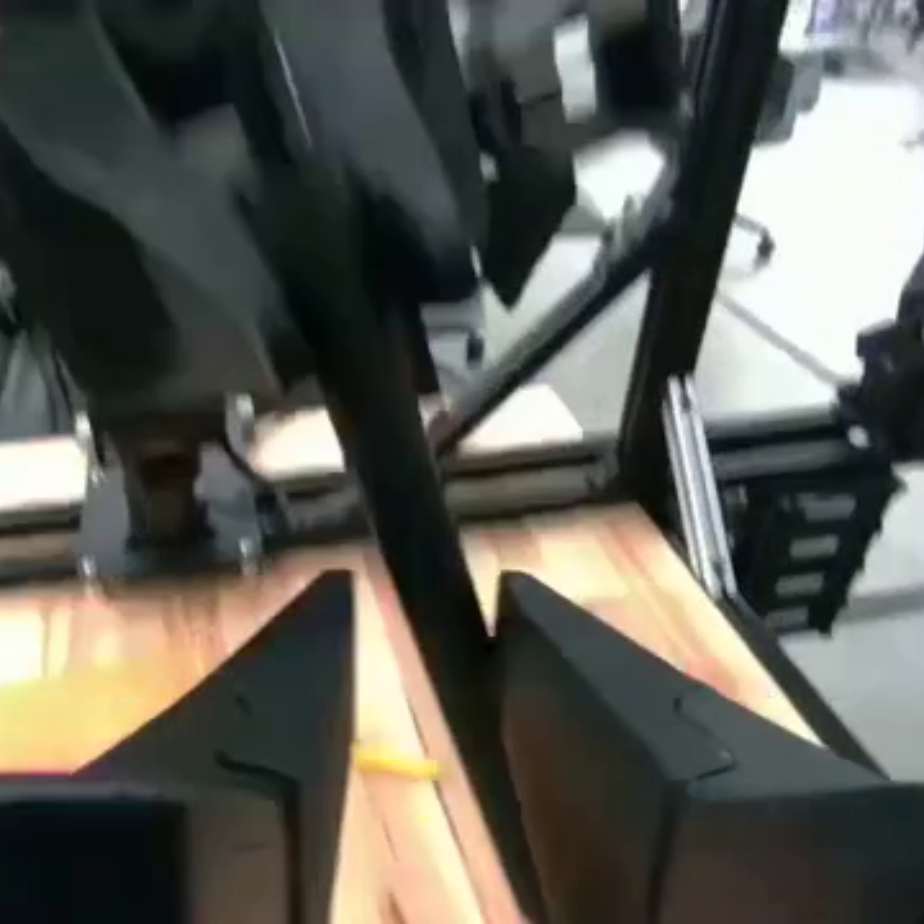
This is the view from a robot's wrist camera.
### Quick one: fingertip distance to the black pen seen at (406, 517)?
Distance is 1.7 centimetres.

